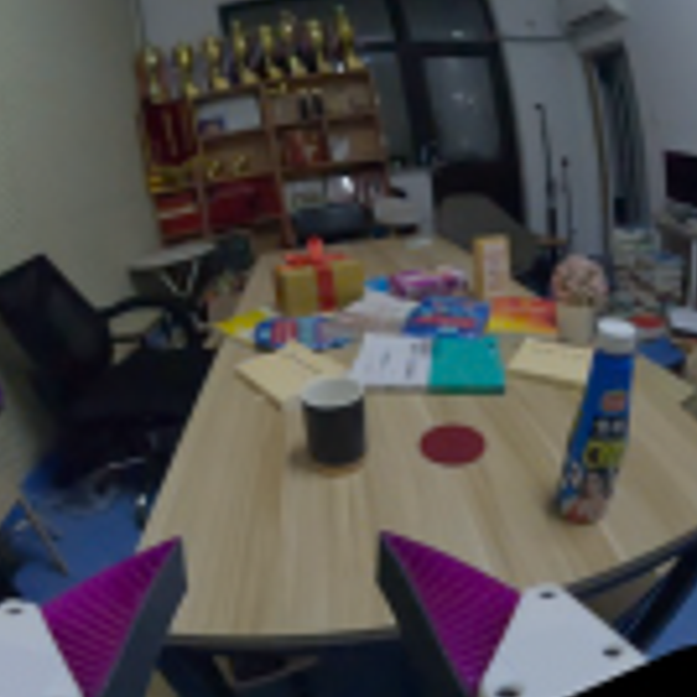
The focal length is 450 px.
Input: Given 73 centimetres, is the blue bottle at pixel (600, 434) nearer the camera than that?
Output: yes
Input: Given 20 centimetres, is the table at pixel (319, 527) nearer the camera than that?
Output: no
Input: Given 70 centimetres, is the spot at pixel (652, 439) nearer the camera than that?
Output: yes
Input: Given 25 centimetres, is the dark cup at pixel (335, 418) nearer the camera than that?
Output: no
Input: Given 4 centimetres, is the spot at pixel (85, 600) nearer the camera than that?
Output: no
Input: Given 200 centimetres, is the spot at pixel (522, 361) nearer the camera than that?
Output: yes
